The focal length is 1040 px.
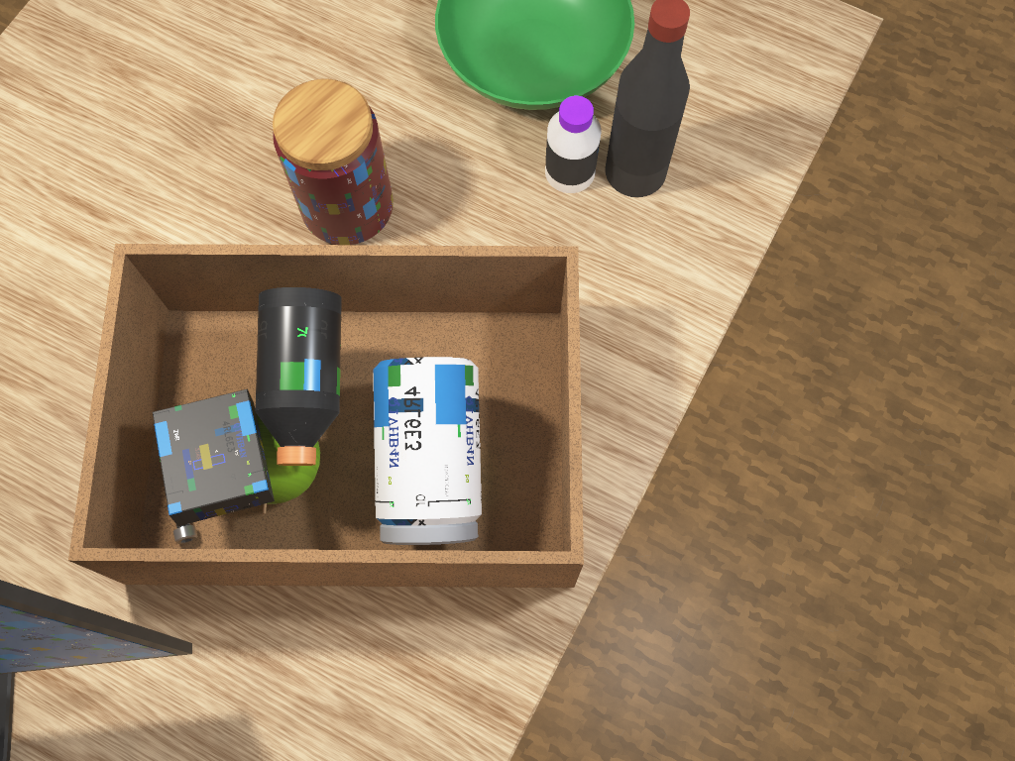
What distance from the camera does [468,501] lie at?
809mm

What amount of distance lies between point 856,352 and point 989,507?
316 millimetres

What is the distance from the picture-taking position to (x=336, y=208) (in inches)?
35.92

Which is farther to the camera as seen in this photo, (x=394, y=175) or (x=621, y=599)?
(x=621, y=599)

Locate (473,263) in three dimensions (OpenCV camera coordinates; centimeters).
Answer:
(-2.8, -9.7, 86.1)

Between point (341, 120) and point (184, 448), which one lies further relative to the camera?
point (341, 120)

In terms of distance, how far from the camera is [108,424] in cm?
81.7

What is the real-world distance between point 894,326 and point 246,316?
1.173 m

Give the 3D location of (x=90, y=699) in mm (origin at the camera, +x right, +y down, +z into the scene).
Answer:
(-340, 260, 848)

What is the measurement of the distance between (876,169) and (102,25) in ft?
4.289

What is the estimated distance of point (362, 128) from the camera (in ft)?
2.813

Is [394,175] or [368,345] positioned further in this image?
[394,175]

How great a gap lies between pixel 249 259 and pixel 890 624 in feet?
3.806

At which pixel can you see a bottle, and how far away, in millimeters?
(649,105), 865 millimeters

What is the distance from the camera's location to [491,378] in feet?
3.075

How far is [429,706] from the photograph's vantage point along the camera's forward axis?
0.846 metres

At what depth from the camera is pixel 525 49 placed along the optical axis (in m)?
1.054

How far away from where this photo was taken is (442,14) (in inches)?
40.23
